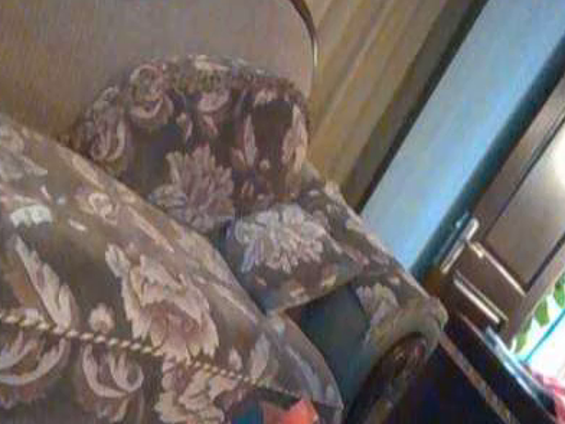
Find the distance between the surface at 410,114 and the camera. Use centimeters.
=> 311.6 cm
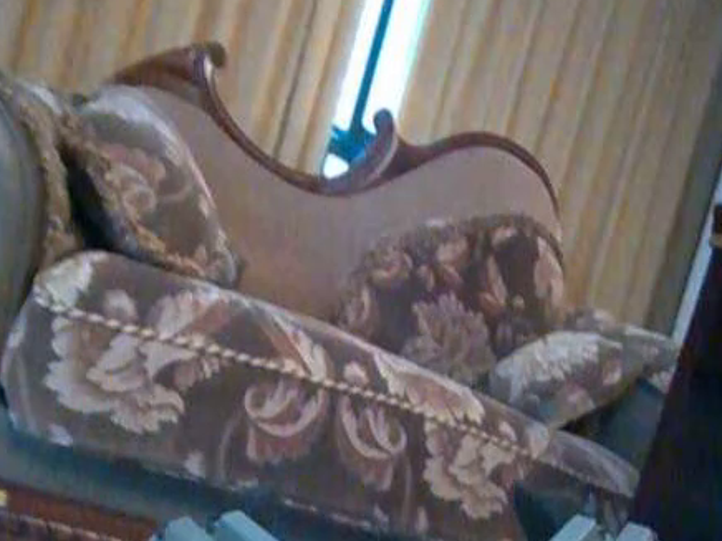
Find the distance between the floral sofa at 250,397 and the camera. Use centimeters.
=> 84.9 cm
